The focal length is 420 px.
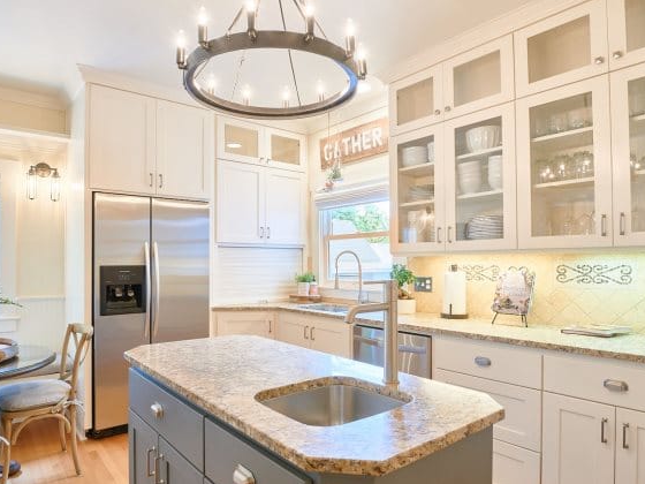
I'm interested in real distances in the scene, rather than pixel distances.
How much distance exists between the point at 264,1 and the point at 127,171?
1.67 metres

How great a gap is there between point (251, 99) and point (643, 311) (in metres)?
3.18

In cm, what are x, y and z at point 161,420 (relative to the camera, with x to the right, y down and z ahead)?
(-58, 64, 146)

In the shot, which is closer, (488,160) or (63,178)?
(488,160)

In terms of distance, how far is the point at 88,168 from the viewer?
10.0ft

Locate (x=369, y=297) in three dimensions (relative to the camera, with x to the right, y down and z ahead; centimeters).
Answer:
(40, 50, 378)

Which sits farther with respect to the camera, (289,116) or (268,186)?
(268,186)

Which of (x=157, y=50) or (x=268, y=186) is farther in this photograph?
(x=268, y=186)

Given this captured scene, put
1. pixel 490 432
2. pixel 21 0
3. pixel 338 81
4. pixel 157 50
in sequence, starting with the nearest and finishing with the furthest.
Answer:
pixel 490 432, pixel 21 0, pixel 157 50, pixel 338 81

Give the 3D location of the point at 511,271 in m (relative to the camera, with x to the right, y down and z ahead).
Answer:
(1.16, 0.19, 2.73)

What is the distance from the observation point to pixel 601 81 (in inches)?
89.6

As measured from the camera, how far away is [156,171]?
3.38 metres

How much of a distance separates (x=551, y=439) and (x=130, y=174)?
3.20 m

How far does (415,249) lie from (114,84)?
2.59m

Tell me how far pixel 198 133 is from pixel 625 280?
320 cm

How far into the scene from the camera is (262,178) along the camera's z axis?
4.14m

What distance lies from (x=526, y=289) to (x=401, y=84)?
1.66m

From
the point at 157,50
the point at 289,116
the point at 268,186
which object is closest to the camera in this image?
the point at 289,116

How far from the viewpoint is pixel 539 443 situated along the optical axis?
6.89 ft

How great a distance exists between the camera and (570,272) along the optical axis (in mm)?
2600

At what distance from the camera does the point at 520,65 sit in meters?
2.57

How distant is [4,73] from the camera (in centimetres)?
311

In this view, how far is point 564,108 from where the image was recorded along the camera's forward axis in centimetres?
245
